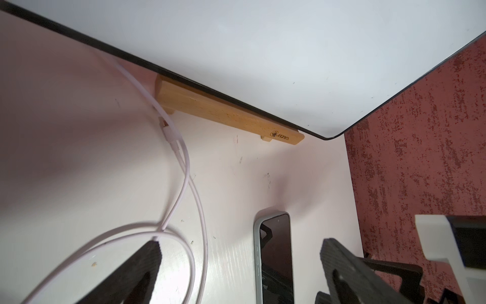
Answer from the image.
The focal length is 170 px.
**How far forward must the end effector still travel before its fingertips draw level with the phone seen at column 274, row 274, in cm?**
8.4 cm.

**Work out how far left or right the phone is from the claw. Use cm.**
4.8 cm to the right.

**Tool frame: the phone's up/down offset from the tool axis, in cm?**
17.8 cm down.

